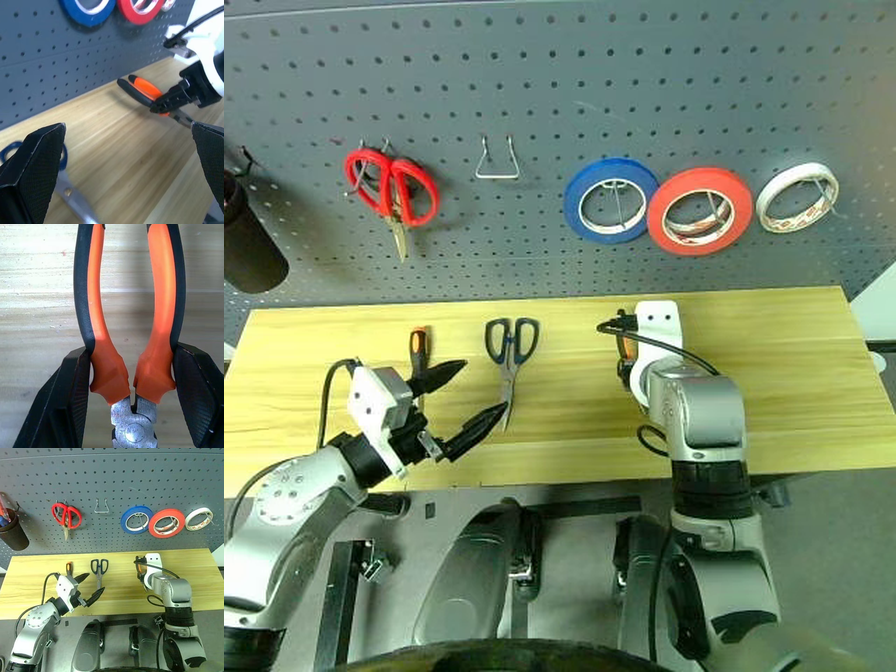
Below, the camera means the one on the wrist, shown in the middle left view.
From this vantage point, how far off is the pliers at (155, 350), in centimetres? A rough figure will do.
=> 9 cm
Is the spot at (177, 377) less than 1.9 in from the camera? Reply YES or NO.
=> NO
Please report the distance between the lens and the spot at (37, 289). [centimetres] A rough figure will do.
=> 16 cm
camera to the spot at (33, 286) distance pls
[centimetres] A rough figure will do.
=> 16 cm
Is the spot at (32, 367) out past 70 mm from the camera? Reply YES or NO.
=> YES
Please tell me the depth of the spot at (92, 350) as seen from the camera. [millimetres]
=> 86 mm
